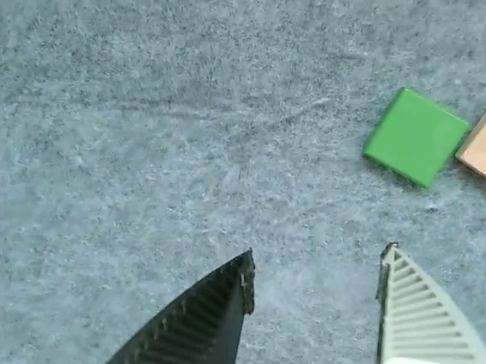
Determine whether the green square located at column 416, row 138 is narrower than 5.4 cm.
yes

What's the camera's distance to the green square located at column 416, row 138? Round it. Tell me briefly.
Close to 18 cm.

